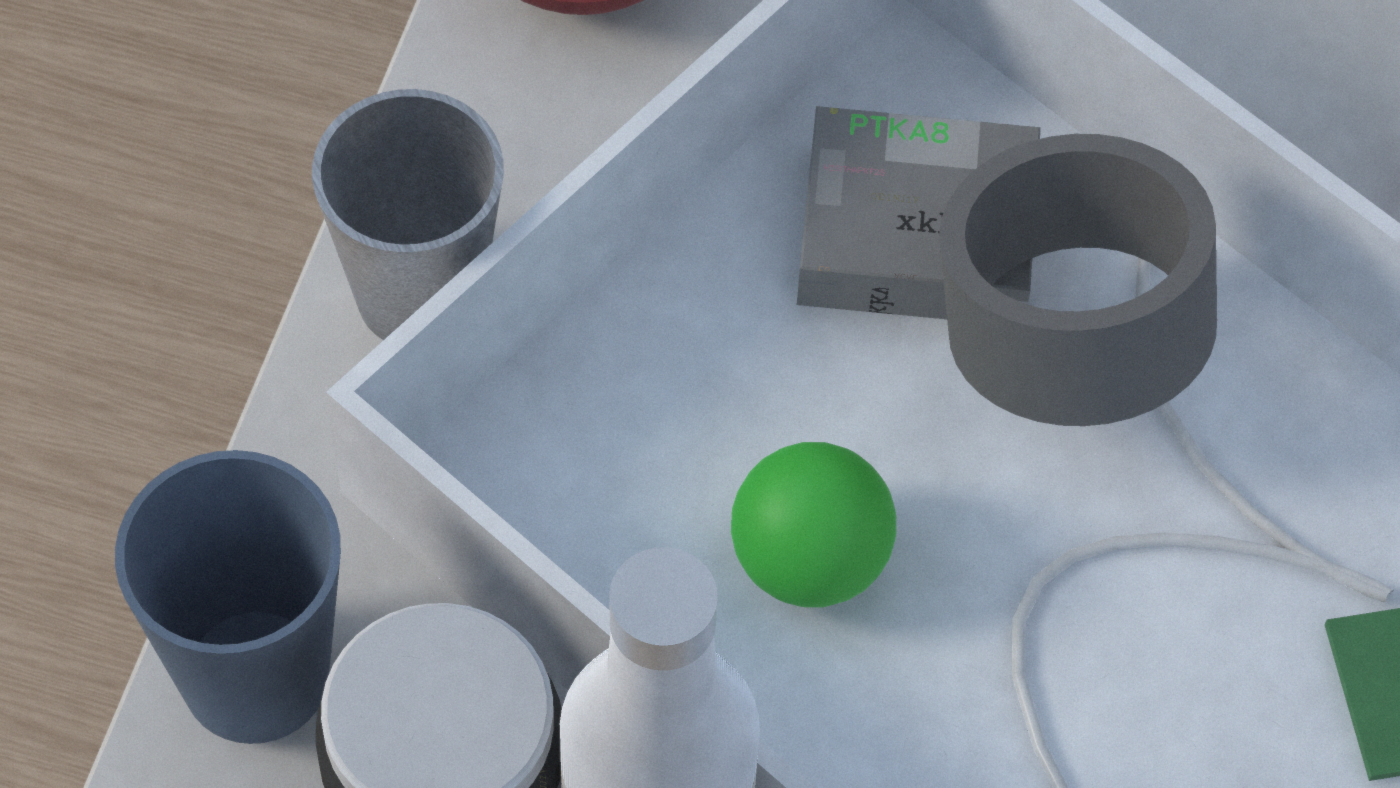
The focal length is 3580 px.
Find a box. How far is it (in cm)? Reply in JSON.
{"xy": [891, 208], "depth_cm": 128.6}
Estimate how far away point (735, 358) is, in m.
1.287
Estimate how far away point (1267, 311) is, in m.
1.301
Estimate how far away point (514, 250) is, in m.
1.226
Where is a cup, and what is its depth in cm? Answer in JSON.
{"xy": [407, 196], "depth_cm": 128.4}
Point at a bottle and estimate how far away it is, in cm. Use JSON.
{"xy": [660, 689], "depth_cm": 101.1}
